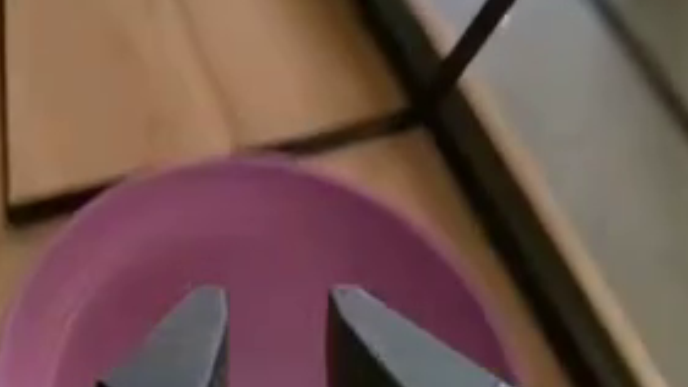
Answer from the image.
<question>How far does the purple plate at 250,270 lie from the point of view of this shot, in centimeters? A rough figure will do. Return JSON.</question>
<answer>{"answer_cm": 32}</answer>
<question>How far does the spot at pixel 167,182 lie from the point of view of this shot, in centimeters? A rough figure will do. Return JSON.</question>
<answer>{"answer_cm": 30}</answer>
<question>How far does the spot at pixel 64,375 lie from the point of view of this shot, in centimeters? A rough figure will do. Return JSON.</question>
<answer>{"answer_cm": 27}</answer>
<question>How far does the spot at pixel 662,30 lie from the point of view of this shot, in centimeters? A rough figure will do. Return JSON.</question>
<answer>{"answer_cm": 196}</answer>
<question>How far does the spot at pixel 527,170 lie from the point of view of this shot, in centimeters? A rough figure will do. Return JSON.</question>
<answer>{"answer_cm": 39}</answer>
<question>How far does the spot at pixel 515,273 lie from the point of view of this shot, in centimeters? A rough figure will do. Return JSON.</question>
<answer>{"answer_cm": 37}</answer>
